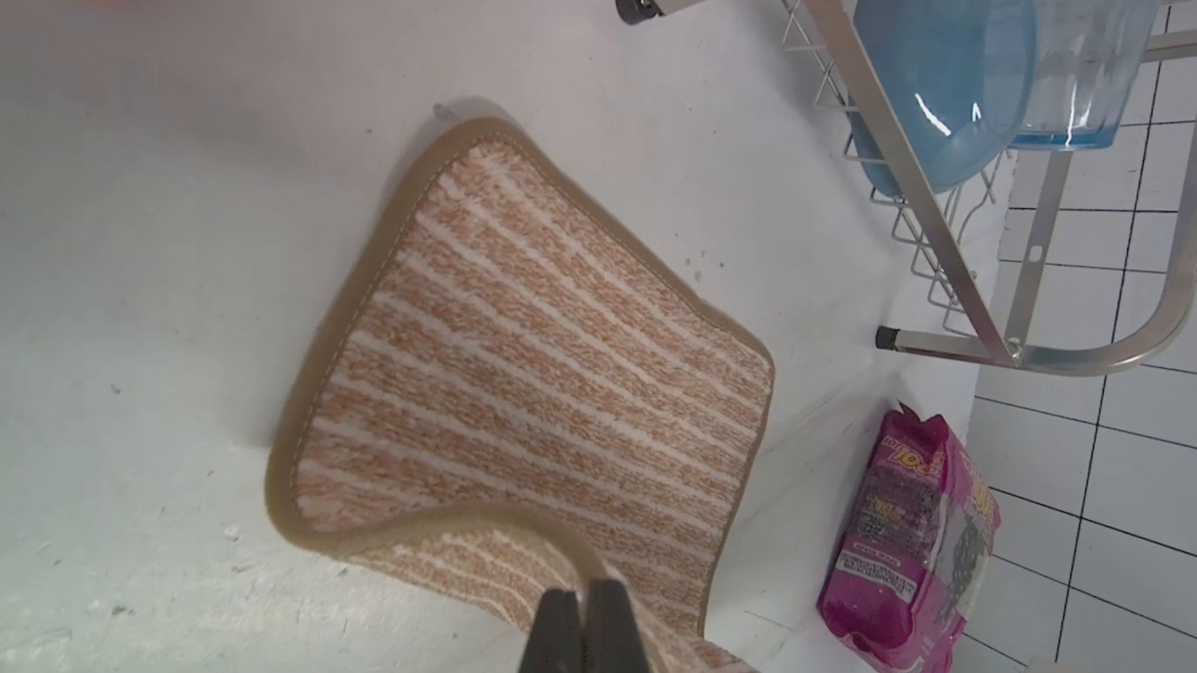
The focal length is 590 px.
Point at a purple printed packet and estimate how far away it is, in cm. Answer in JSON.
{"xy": [896, 600], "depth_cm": 37.0}
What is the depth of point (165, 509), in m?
0.156
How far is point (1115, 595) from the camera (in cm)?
50.0
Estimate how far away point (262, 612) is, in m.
0.176
